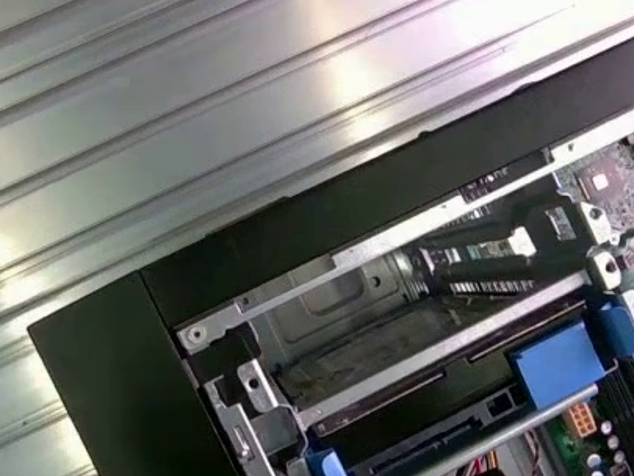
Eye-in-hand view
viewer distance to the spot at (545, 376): 20.4 cm
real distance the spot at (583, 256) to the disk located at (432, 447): 8.1 cm
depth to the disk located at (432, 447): 20.4 cm
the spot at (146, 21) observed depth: 35.4 cm
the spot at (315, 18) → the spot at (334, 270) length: 22.9 cm
